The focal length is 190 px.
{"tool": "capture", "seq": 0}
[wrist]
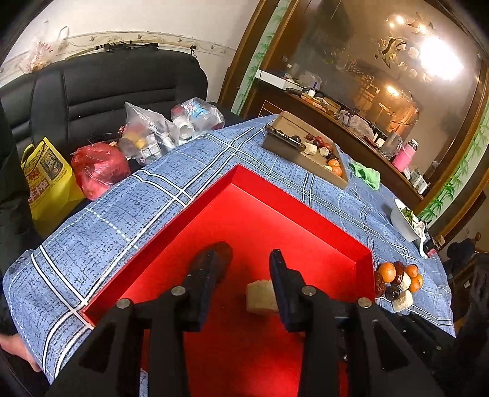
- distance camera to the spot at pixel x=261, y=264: 18.7 centimetres
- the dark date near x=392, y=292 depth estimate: 20.7 centimetres
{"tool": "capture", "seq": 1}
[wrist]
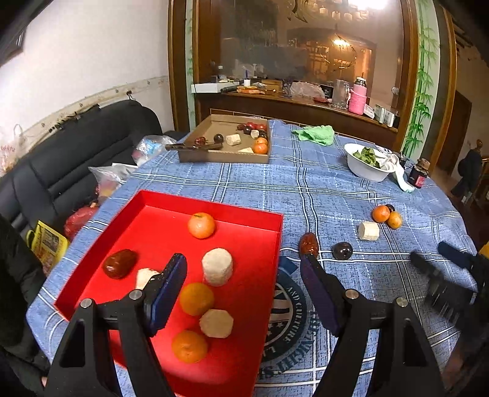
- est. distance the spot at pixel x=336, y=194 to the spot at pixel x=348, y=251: 15.5 centimetres
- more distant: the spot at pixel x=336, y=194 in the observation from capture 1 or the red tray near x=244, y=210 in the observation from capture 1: The spot at pixel x=336, y=194 in the observation from capture 1
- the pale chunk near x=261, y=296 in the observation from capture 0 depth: 13.4 centimetres
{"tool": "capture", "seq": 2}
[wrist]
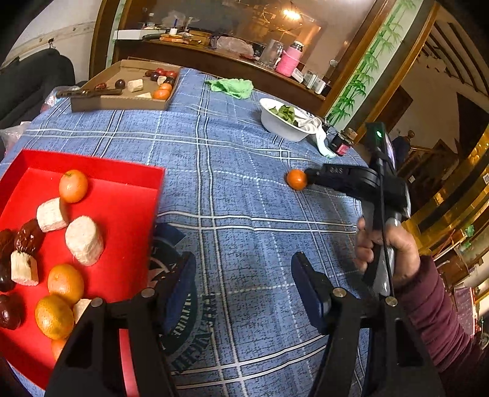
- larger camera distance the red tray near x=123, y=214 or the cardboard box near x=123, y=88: The cardboard box
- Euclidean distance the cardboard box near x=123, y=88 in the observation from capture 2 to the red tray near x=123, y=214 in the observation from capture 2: 34.4 centimetres
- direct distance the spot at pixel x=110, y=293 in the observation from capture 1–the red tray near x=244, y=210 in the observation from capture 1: 21.3 centimetres
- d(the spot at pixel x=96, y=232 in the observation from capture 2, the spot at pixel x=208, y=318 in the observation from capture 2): 11.9 centimetres
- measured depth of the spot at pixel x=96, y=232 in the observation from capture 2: 11.7 centimetres
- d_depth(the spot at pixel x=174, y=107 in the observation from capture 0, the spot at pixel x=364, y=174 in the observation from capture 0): 29.5 centimetres
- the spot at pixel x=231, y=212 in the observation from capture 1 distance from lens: 26.3 centimetres
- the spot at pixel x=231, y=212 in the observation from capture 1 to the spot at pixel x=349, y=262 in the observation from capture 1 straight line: 18.1 centimetres
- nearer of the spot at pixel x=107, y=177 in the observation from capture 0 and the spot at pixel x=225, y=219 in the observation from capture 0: The spot at pixel x=225, y=219 in the observation from capture 0
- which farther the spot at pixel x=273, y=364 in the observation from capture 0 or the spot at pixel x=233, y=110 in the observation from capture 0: The spot at pixel x=233, y=110 in the observation from capture 0
